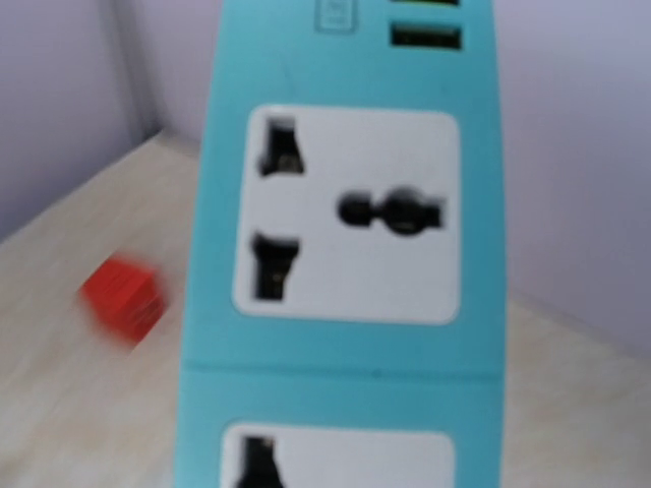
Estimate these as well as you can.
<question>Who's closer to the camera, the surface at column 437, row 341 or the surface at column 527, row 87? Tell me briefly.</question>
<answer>The surface at column 437, row 341 is closer to the camera.</answer>
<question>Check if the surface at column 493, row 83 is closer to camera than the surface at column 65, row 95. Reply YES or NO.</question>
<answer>YES.</answer>
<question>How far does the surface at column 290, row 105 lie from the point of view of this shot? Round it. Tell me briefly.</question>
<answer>Approximately 3 inches.</answer>
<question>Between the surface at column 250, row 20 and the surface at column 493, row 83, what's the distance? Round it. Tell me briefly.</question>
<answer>My estimate is 2 inches.</answer>
